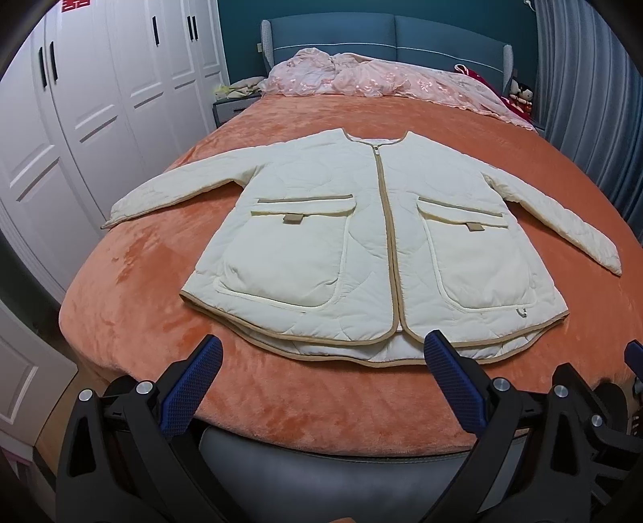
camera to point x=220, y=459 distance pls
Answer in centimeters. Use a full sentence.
Measured from the camera, point x=220, y=459 is 17.2 centimeters away.
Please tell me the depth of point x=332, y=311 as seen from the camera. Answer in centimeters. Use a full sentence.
In camera coordinates, point x=332, y=311 has a depth of 24.1 centimeters.
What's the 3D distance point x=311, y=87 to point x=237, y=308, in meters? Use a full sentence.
A straight line from point x=311, y=87 to point x=237, y=308 would be 1.365 meters long.
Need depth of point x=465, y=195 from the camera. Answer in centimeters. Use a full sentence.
Relative to the camera, point x=465, y=195 sits at a depth of 37.5 centimeters.
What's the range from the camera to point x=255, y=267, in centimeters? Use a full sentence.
The camera is separated from point x=255, y=267 by 28.2 centimeters.
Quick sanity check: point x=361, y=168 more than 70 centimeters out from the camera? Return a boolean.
false
